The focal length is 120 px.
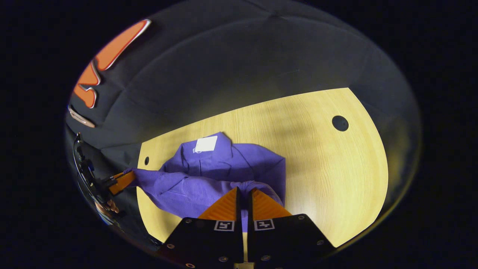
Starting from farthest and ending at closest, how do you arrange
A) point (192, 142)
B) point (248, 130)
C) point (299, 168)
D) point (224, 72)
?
point (192, 142)
point (248, 130)
point (299, 168)
point (224, 72)

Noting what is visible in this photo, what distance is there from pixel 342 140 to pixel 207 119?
1.487 ft

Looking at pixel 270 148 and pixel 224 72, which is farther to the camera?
pixel 270 148

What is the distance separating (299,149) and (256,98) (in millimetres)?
205

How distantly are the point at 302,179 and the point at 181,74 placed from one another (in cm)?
37.1

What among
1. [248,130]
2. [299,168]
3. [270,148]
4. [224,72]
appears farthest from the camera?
[248,130]

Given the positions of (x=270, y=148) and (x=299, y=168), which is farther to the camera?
(x=270, y=148)

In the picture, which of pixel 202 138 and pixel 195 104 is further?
pixel 202 138

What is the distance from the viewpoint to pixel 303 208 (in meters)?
0.206

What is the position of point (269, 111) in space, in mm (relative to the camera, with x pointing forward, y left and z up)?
(362, -92, 92)

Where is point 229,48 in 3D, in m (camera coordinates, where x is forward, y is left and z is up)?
(0.147, 0.017, 0.169)

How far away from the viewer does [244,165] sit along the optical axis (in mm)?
307

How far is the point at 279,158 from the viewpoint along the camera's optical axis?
0.281m

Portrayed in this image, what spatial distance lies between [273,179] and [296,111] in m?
0.236

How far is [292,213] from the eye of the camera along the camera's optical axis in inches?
8.32

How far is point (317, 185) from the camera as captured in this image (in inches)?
8.68

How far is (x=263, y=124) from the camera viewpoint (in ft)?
1.143

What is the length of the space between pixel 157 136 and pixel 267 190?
589 millimetres

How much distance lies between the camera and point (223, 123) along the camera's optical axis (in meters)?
0.406

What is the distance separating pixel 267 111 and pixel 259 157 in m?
0.167

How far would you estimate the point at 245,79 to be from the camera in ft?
0.802

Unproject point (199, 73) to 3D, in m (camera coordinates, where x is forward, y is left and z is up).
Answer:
(0.198, 0.080, 0.144)

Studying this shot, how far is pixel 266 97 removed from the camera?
340 millimetres
